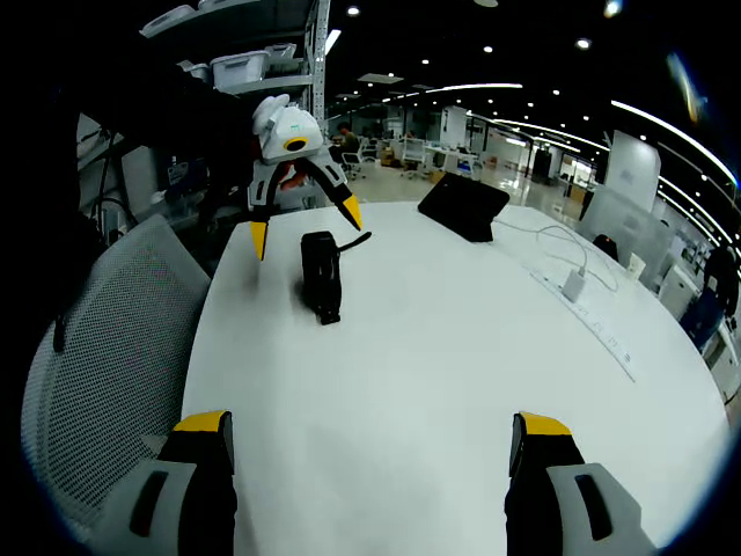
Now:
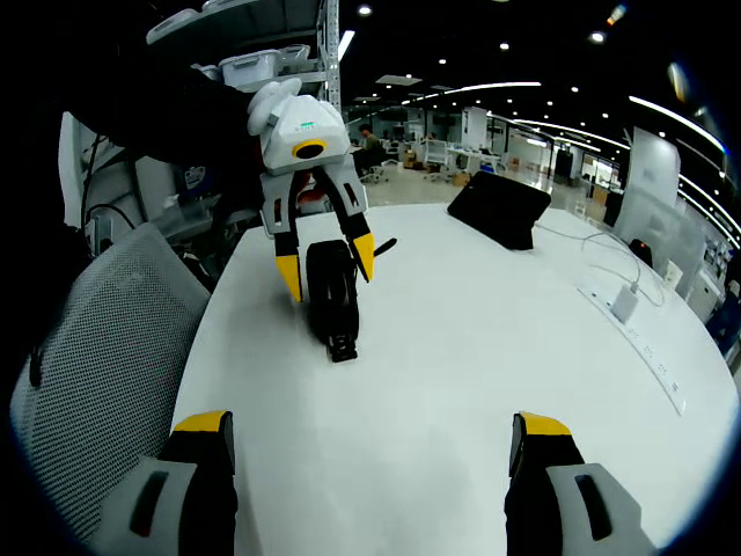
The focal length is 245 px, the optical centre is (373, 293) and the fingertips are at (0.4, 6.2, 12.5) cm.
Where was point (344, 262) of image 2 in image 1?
[331, 248]
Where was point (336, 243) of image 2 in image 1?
[324, 233]
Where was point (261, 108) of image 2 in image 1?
[262, 116]
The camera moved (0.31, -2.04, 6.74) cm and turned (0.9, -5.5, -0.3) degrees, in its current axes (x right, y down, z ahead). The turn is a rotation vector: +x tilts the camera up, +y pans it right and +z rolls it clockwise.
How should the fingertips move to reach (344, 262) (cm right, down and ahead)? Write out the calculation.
Same point in image 1: (331, 248)
Lens distortion: too large to triangulate
Depth ≈ 22.7 cm
Right of the camera = (x - centre x) * depth / focal length = (344 - 373) * 22.7 / 245 = -2.7 cm
Down from the camera = (y - centre y) * depth / focal length = (262 - 293) * 22.7 / 245 = -2.9 cm
From the fingertips = (right, down, depth) - fingertips = (-2.7, -2.9, 22.7) - (0.4, 6.2, 12.5) = (-3.1, -9.1, 10.2) cm
Between the fingers? no
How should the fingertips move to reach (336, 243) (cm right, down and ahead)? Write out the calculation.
Same point in image 1: (324, 233)
Lens distortion: too large to triangulate
Depth ≈ 23.9 cm
Right of the camera ≈ -3.7 cm
Down from the camera ≈ -5.0 cm
From the fingertips = (right, down, depth) - fingertips = (-3.7, -5.0, 23.9) - (0.4, 6.2, 12.5) = (-4.1, -11.2, 11.4) cm
Between the fingers? no
